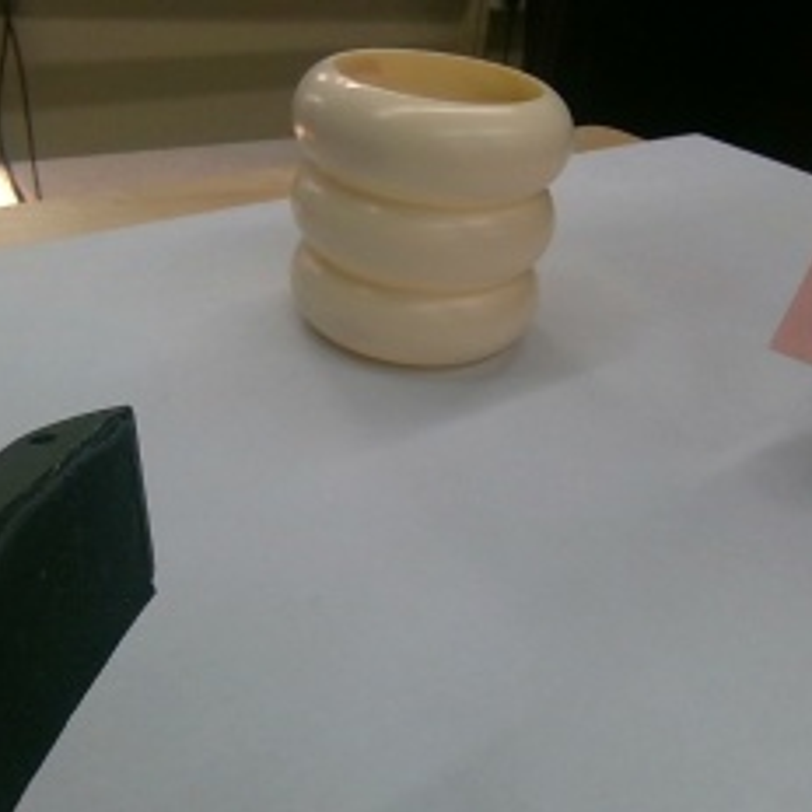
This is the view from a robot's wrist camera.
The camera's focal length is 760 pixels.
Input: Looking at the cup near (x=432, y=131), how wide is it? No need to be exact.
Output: I'd say 10 cm.
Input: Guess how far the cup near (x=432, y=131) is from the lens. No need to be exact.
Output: That's 24 cm.
